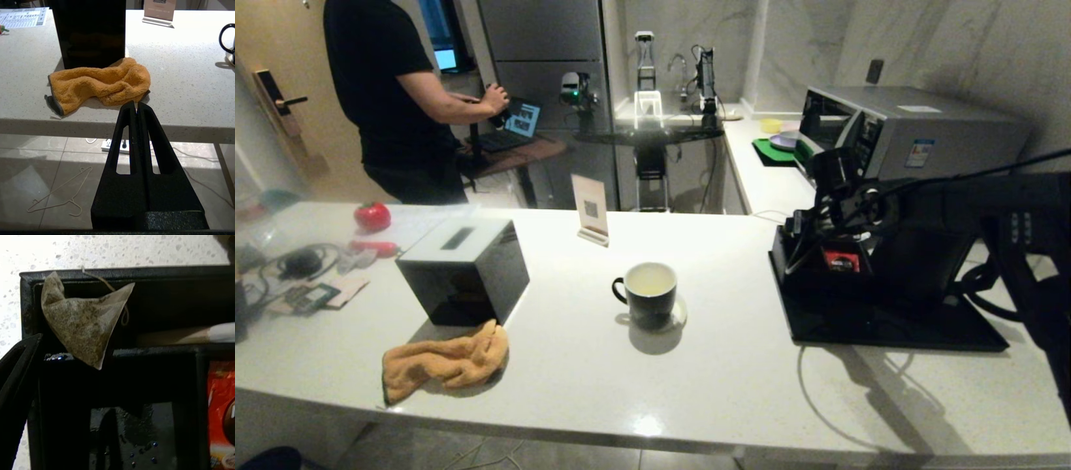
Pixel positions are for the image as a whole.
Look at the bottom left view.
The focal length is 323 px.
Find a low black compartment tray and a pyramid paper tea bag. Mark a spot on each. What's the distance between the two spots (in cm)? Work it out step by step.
Low black compartment tray: pixel (188, 284), depth ≈ 15.2 cm
Pyramid paper tea bag: pixel (80, 318), depth ≈ 13.4 cm
Difference across the image ≈ 5.1 cm
Depth difference = 15.2 - 13.4 = 1.8 cm
Straight-line distance = √(difference across the image² + depth difference²) = √(5.1² + 1.8²) = 5.4 cm
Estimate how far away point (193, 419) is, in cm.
15.9
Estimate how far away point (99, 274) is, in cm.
14.3
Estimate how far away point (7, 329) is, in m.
0.23
